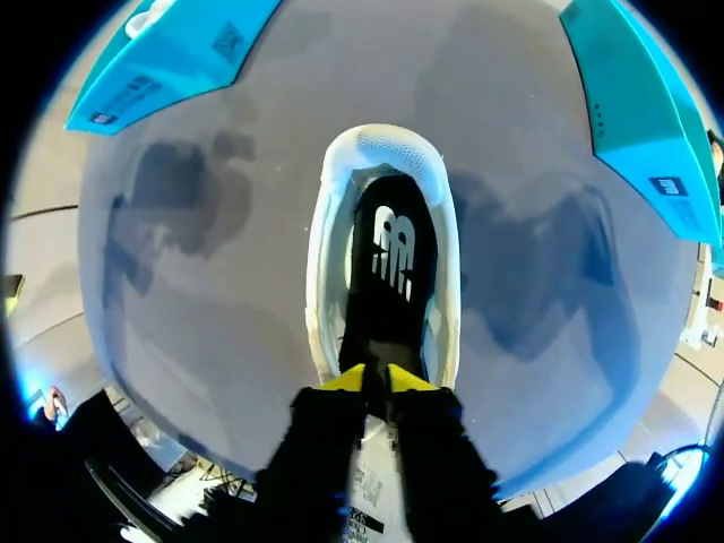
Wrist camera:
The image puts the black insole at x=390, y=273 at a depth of 146 mm.
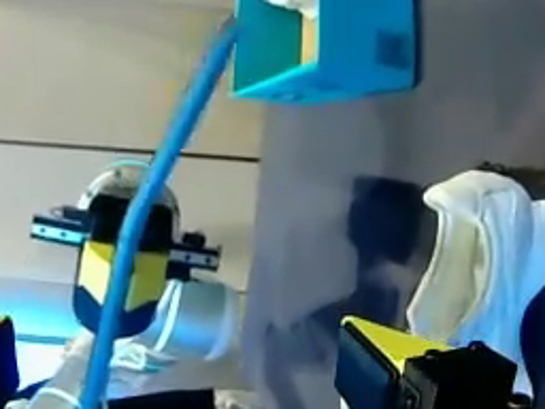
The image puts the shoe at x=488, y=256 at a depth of 308 mm.
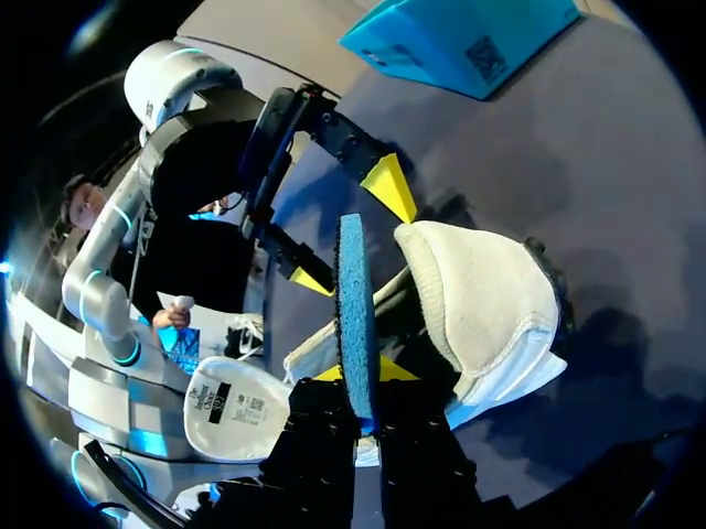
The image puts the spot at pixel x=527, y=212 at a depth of 138 mm.
